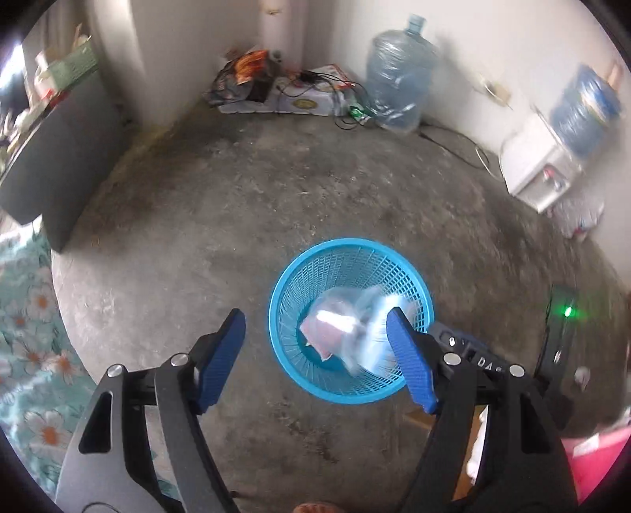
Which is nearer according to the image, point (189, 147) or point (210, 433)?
point (210, 433)

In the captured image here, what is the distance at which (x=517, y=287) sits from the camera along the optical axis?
0.618 metres

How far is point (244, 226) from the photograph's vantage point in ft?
2.017

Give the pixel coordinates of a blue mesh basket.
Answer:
[292, 288]

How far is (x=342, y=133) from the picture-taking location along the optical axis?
2.660 ft

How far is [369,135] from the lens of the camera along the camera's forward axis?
0.825 meters

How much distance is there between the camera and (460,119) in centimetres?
88.3

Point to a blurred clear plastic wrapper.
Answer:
(347, 328)

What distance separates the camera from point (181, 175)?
67.2 cm

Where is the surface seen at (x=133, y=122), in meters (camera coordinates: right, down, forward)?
(-0.797, -0.556, 0.711)

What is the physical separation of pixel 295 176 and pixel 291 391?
1.896 feet

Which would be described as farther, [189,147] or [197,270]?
[189,147]

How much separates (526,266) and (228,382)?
3.375 ft

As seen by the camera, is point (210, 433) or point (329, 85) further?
point (329, 85)

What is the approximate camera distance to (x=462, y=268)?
625mm

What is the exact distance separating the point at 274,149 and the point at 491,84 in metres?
0.983

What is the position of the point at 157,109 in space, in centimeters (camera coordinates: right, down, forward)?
(-64.0, -56.6, 68.6)

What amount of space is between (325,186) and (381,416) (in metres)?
0.630

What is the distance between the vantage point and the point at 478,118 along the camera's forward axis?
828 millimetres
